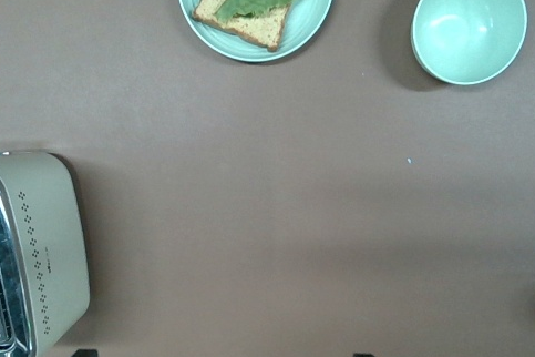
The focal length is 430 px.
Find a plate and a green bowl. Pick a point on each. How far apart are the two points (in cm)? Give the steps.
Plate: at (311, 4), depth ≈ 54.6 cm
Green bowl: at (469, 26), depth ≈ 54.3 cm
Difference across the image ≈ 20.3 cm
Depth difference = 54.6 − 54.3 = 0.3 cm
Distance = √(difference across the image² + depth difference²) = √(20.3² + 0.3²) = 20.3 cm
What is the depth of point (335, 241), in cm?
61.0
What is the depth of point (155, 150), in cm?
59.4
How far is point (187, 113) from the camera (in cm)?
58.4
